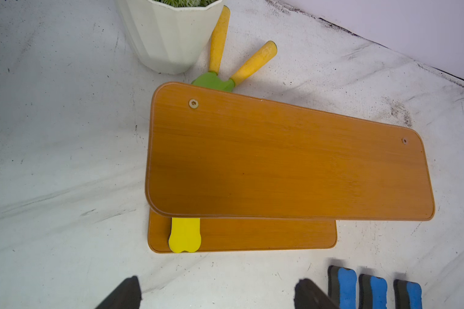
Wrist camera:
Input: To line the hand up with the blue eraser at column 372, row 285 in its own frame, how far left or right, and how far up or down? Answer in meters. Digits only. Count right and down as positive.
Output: [0.245, 0.210]
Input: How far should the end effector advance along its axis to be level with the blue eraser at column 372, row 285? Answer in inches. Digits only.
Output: 6.1
